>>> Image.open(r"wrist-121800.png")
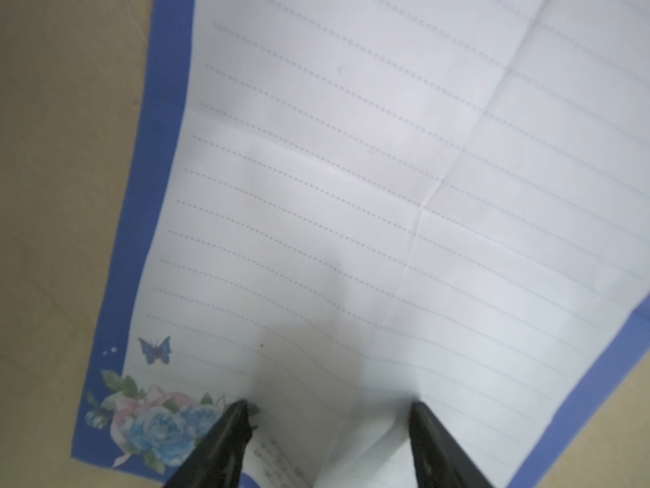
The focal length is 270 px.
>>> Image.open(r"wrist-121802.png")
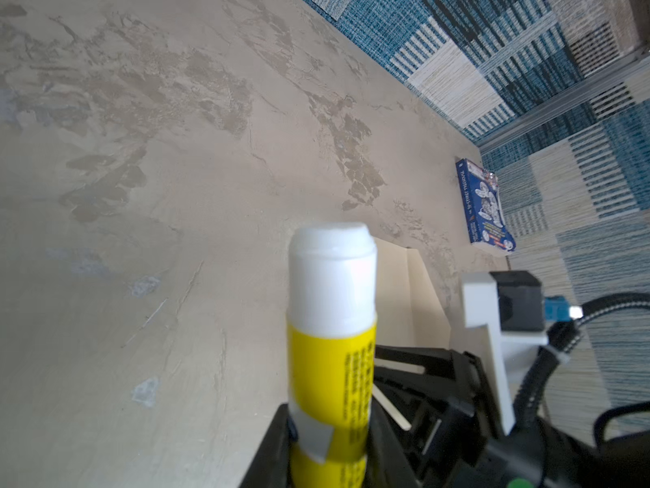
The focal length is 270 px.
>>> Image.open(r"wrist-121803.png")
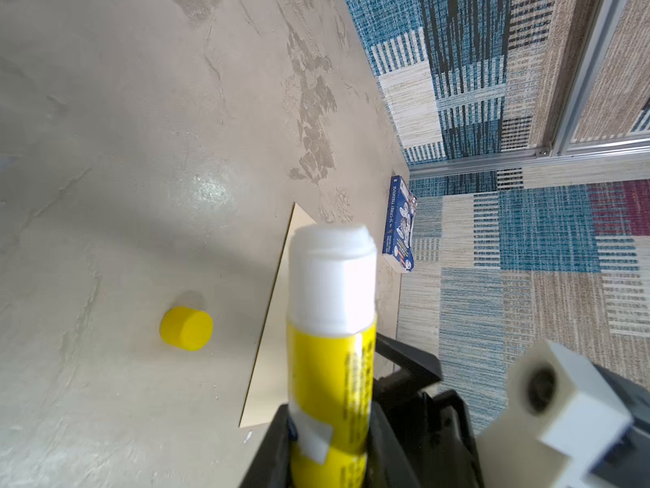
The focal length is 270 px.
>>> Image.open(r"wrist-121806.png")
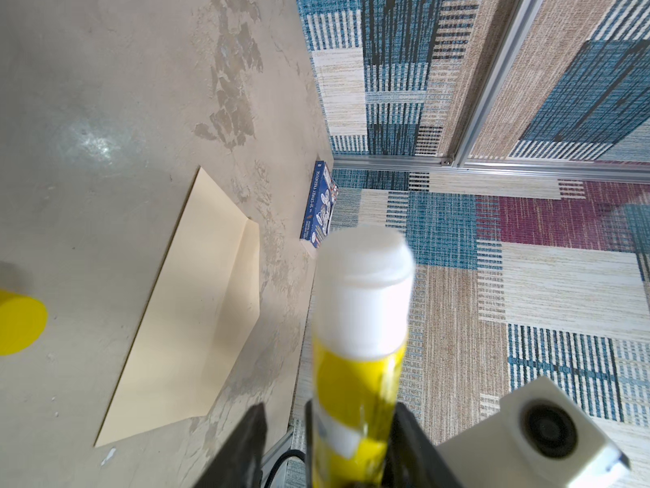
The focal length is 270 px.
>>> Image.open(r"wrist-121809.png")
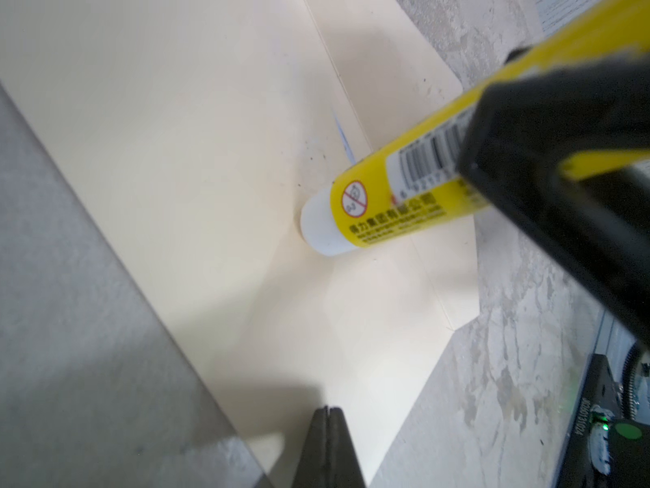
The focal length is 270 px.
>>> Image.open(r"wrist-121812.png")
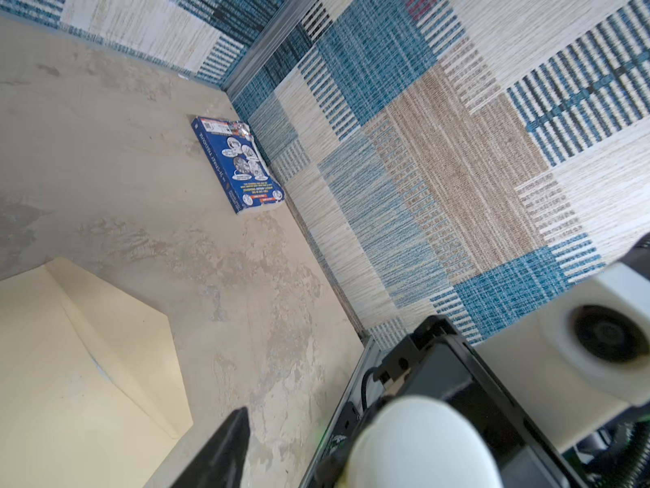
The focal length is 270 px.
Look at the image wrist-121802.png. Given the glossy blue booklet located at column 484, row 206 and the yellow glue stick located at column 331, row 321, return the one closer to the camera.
The yellow glue stick
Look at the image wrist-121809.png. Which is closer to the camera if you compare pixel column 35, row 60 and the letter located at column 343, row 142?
Pixel column 35, row 60
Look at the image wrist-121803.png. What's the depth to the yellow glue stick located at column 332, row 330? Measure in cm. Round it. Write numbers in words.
Seven centimetres
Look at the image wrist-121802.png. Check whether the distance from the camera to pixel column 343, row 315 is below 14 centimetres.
Yes
